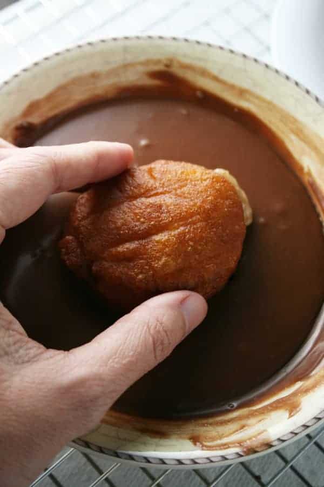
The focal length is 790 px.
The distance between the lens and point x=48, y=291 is 368 mm.
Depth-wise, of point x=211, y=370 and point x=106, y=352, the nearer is point x=106, y=352.
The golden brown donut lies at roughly 350 mm from the camera.
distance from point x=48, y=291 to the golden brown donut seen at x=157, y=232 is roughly 61 mm
